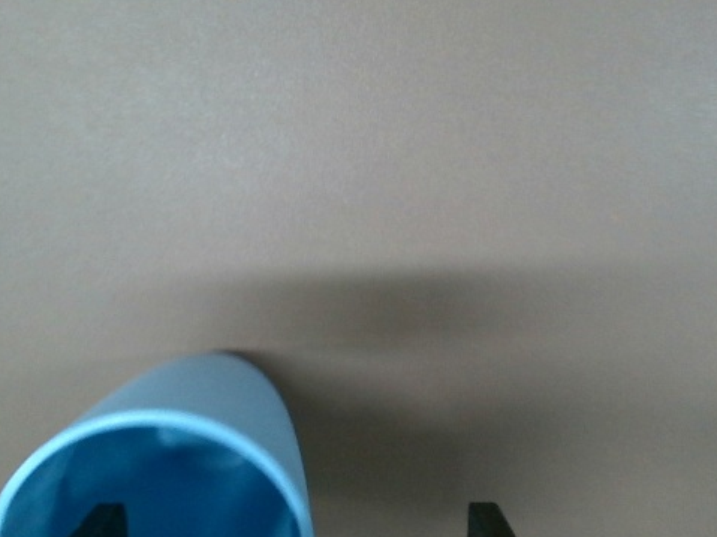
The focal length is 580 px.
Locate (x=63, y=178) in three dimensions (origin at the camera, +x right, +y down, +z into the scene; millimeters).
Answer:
(-111, -34, 214)

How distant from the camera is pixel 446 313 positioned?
23.8 centimetres

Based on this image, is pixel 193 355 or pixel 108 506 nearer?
pixel 108 506

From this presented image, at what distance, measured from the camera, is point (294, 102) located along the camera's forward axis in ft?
0.721

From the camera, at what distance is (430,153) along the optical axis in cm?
22.8

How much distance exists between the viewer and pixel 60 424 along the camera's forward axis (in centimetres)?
22.7

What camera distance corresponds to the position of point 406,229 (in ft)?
0.757

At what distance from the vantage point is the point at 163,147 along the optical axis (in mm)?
217

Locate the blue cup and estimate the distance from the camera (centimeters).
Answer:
(175, 516), 19.8 centimeters

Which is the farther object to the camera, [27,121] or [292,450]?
[27,121]

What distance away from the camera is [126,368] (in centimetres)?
22.6

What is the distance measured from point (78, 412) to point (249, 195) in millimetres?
112

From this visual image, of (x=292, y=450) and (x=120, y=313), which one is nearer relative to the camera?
(x=292, y=450)

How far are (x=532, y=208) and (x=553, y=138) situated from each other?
2.8 cm

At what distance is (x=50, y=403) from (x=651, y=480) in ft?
0.856

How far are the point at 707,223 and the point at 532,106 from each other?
0.090 metres

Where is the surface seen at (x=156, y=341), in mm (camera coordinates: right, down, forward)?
(-80, 29, 226)

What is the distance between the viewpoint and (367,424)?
24.1 cm
